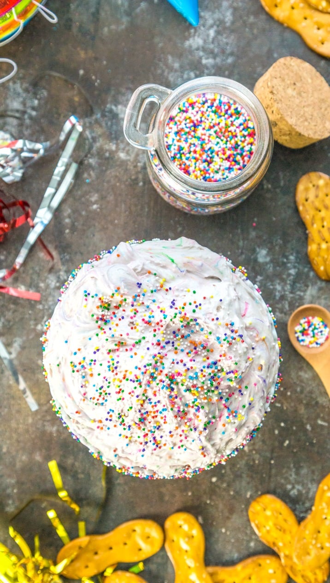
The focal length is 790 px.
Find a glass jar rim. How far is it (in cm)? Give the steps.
Location: (231, 94)
Edge pixels: (154, 150), (265, 111)
Size in pixels = √((265 - 154)² + (150 - 111)²) = 118 px
Real size ≈ 5.7 cm
Depth = focal length × real size / size in pixels = 790 × 5.7 / 118 = 38.2 cm
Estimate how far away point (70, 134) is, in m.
0.442
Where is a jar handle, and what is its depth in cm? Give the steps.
Location: (138, 112)
Edge pixels: (133, 145), (151, 84)
Size in pixels = √((151 - 133)² + (145 - 84)²) = 64 px
Real size ≈ 3.1 cm
Depth = focal length × real size / size in pixels = 790 × 3.1 / 64 = 38.3 cm
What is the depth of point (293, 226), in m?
0.441
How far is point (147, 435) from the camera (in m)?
0.359
